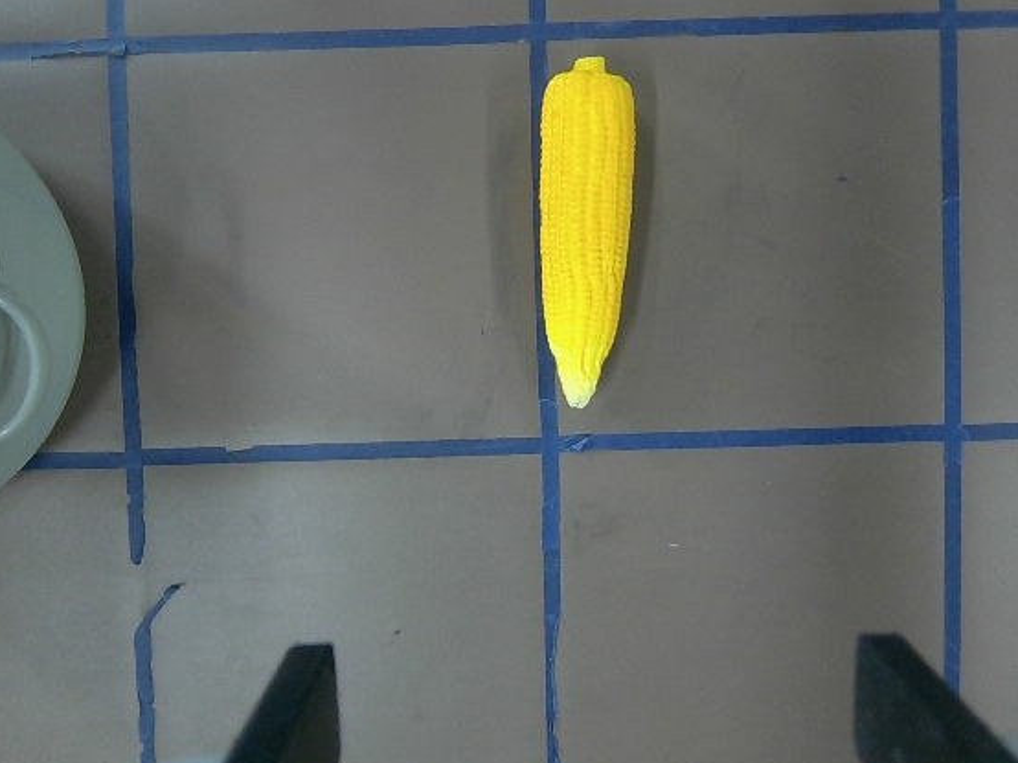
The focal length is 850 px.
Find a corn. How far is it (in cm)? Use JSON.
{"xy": [587, 118], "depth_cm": 44.4}
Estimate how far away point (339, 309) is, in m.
0.496
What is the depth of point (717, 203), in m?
0.492
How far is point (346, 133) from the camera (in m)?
0.490
